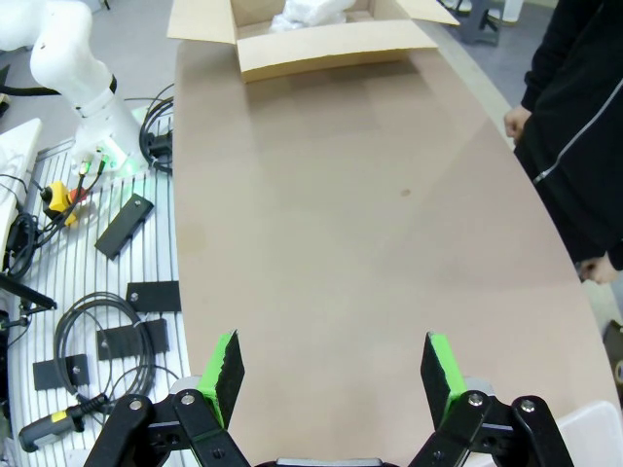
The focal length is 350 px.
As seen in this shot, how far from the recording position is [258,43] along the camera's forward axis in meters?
0.544

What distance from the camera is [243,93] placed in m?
0.642

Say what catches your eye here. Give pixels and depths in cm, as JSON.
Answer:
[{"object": "cardboard box", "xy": [301, 35], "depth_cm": 54.8}]

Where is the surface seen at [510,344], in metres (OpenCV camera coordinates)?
(0.273, 0.142, 0.418)

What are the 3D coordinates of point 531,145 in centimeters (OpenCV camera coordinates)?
(44.1, -19.2, 59.5)

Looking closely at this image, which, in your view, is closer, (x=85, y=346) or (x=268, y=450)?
(x=268, y=450)

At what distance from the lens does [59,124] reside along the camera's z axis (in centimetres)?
172.5

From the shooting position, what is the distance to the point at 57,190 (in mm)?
645

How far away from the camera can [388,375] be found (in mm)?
413

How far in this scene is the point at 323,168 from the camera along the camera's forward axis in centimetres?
55.2

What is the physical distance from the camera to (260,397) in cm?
40.7

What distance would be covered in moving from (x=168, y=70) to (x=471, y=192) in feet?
6.791

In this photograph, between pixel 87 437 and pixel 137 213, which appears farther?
pixel 137 213

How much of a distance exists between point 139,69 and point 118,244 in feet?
6.180

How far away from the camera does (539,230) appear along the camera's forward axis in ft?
1.613

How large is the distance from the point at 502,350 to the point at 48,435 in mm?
782

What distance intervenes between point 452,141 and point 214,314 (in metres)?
0.481

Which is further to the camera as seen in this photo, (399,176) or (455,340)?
(399,176)
